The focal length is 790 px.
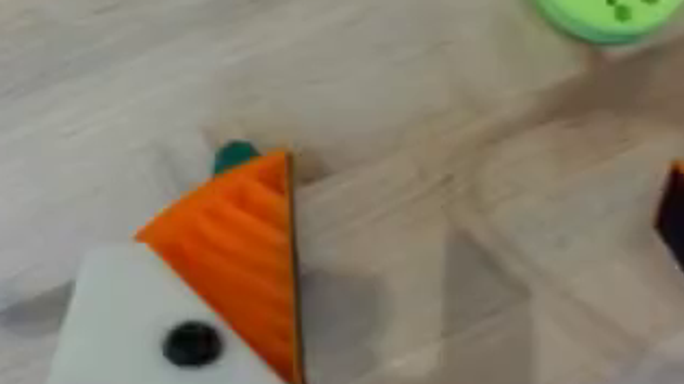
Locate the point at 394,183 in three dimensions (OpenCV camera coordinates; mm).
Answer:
(25, -4, 392)

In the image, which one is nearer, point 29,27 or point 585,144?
point 29,27

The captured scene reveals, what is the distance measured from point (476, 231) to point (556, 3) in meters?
0.126

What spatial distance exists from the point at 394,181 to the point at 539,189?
75mm

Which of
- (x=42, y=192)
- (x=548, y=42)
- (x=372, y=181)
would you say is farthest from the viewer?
(x=548, y=42)

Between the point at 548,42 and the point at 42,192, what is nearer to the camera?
the point at 42,192

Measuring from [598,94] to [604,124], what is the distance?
0.055ft

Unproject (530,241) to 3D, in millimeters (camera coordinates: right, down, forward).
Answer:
(93, 24, 400)

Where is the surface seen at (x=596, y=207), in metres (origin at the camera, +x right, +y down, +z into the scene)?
(0.128, 0.007, 0.410)

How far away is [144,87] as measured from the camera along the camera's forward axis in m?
0.378

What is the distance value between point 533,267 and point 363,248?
0.085 meters

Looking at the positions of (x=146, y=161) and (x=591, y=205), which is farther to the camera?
(x=591, y=205)

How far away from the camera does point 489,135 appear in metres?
0.407

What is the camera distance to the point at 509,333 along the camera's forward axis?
0.388 m

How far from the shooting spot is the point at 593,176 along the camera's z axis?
0.413 m

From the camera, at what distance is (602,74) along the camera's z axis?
0.426m

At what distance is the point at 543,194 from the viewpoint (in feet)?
1.332

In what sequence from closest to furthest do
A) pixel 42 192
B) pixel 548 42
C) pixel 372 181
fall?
pixel 42 192, pixel 372 181, pixel 548 42

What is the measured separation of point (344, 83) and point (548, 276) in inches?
5.46

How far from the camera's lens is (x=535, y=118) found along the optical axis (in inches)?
16.27

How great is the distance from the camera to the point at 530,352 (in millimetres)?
389

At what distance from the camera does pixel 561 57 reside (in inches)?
16.67

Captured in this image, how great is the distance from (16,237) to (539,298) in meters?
0.250
